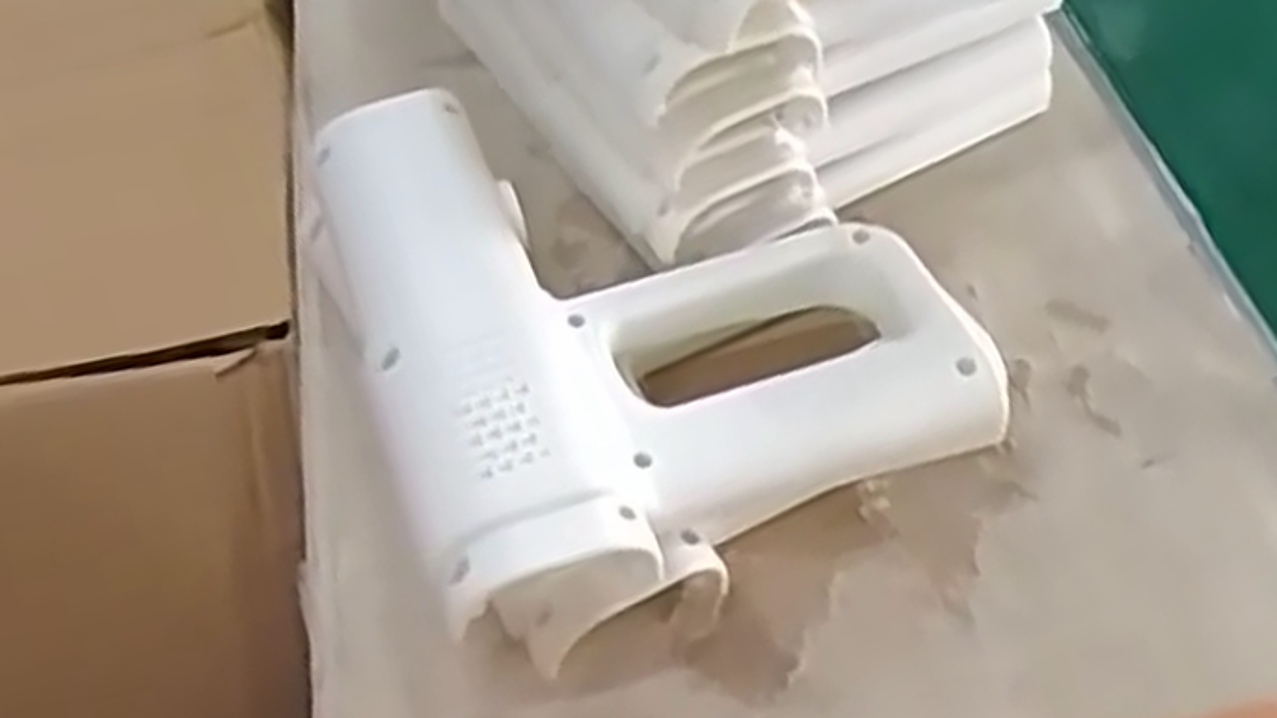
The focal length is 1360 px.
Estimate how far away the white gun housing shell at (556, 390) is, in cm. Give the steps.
Edges: (424, 568), (954, 296)
Physical span ≈ 20.6 cm
Span in pixels = √((954 − 424)² + (568 − 296)²) = 596 px
Distance from the camera = focal length × physical span ÷ span in pixels = 1360 × 20.6 ÷ 596 = 47.0 cm
